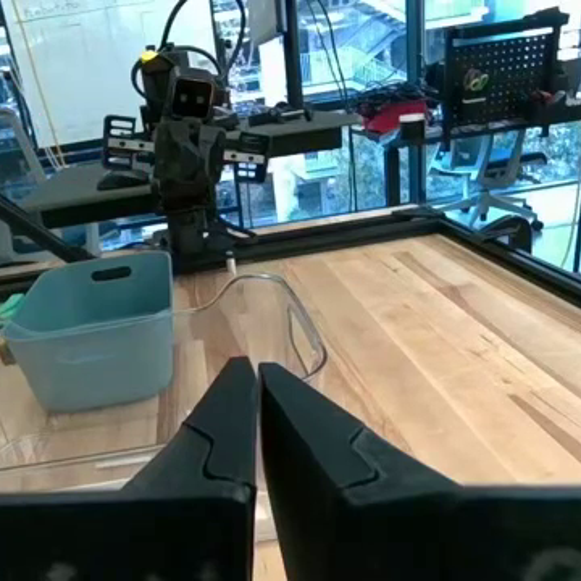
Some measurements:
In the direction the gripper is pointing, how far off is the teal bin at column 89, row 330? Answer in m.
0.28 m.
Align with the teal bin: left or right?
Left.
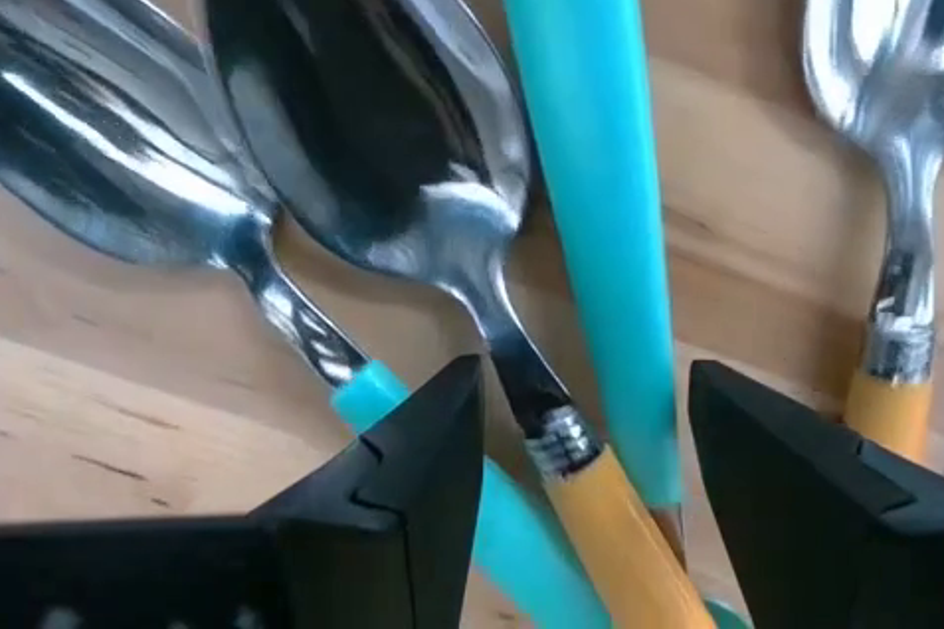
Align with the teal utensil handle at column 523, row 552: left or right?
Left.
